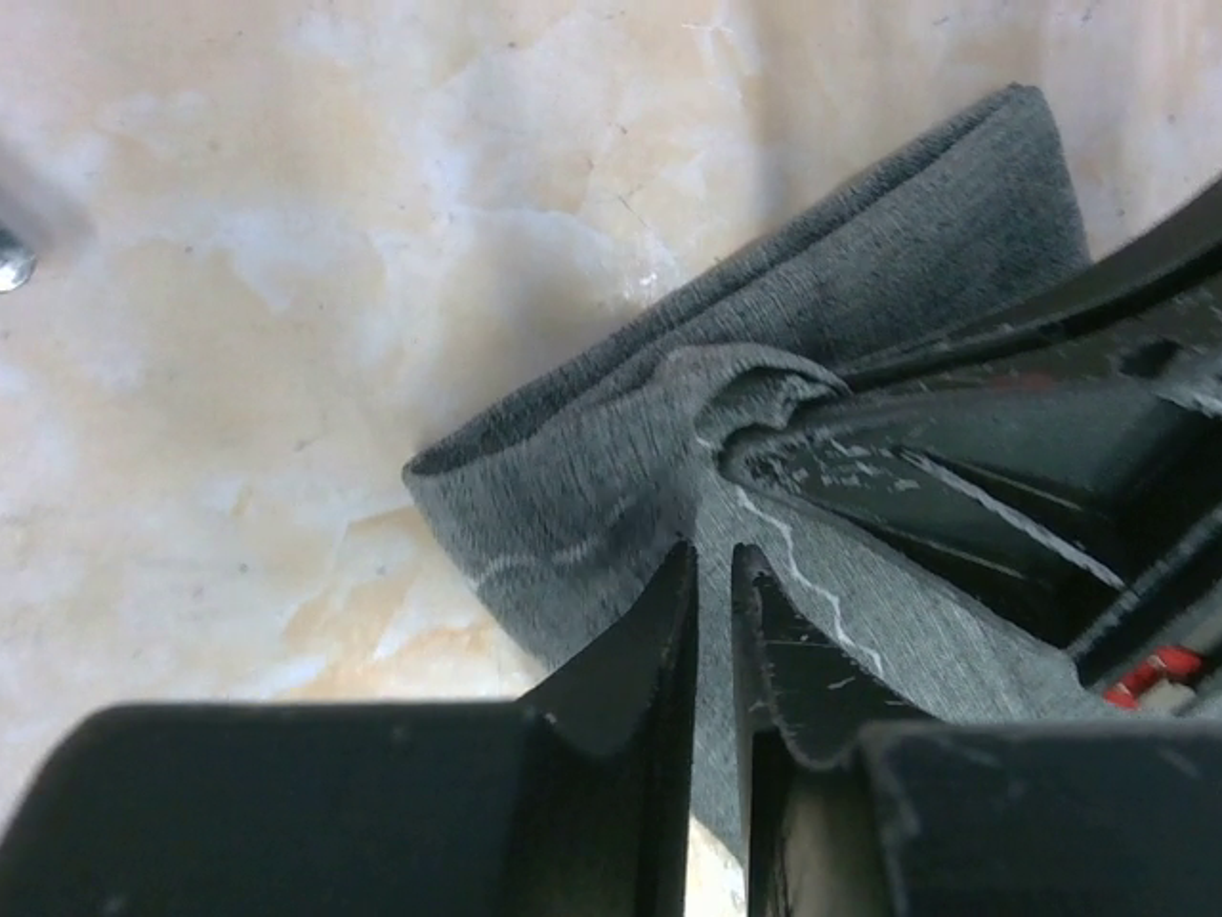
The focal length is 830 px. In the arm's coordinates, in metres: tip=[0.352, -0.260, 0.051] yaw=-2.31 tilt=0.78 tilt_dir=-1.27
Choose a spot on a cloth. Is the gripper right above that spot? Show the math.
Cloth: at (569, 482)
Going straight down, the gripper lands at: (658, 526)
Error right in the picture: about -0.019 m
Error up in the picture: about 0.011 m
Picture right, in the arm's axes = (cos(yaw), sin(yaw)) = (cos(-2.31), sin(-2.31)) = (-0.674, -0.739)
Picture up, in the arm's axes = (-sin(yaw), cos(yaw)) = (0.739, -0.674)
Move = error right * picture right + error up * picture up = -0.019 * (-0.674, -0.739) + 0.011 * (0.739, -0.674) = (0.021, 0.007) m
Goal = tip + move = (0.352, -0.260) + (0.021, 0.007) = (0.373, -0.253) m
Distance to move = sqrt(0.021^2 + 0.007^2) = 0.022 m
Lined up (within 0.02 m)? 0.022 >= 0.02, so no
